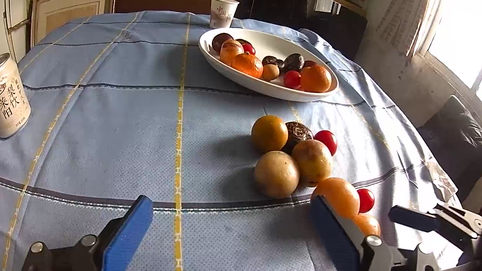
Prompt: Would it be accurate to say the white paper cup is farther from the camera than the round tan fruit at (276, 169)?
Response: Yes.

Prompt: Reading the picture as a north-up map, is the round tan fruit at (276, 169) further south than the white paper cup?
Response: Yes.

